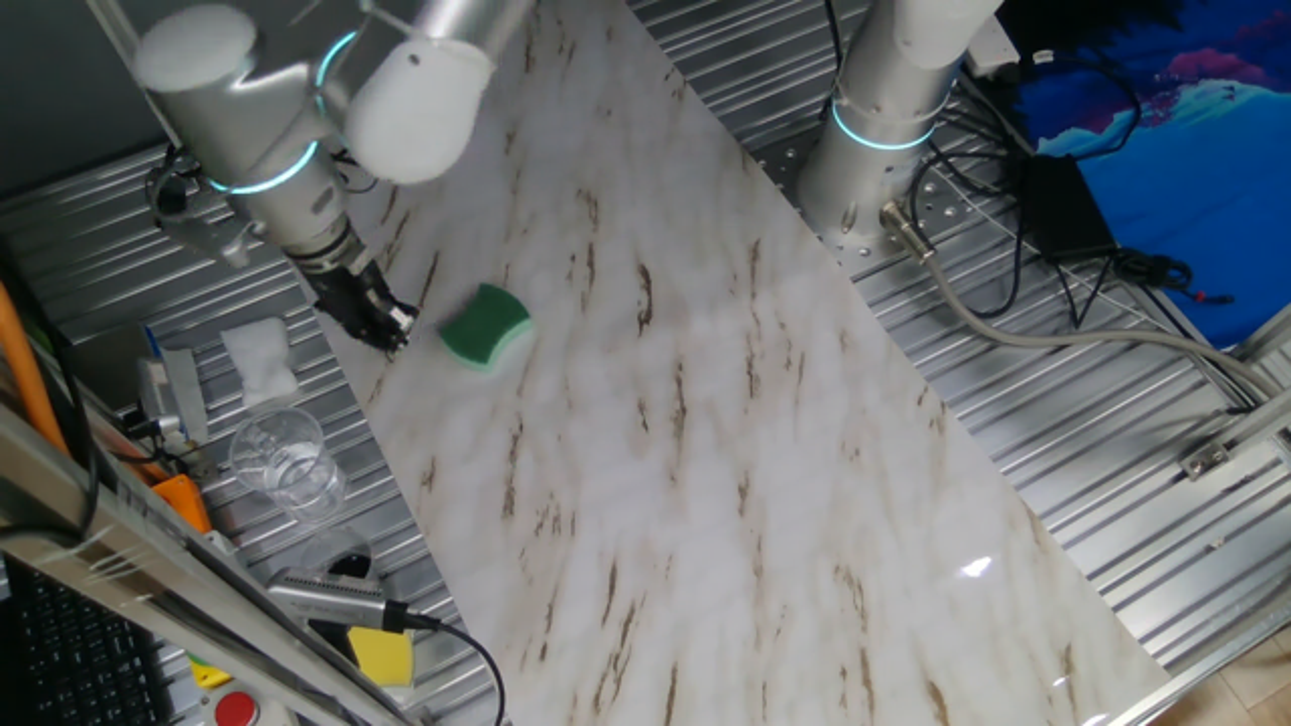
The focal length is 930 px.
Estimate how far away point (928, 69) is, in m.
0.975
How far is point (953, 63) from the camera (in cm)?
98.4
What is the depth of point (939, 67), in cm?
97.7
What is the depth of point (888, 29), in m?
0.944
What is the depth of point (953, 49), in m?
0.957
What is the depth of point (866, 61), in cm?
99.9
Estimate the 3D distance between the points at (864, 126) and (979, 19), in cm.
17.6
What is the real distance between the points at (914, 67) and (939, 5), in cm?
8.9
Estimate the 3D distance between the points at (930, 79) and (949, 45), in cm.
4.8
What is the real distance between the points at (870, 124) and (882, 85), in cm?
5.9
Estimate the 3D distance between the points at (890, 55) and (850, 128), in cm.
12.4
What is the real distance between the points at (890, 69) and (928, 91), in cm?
5.7
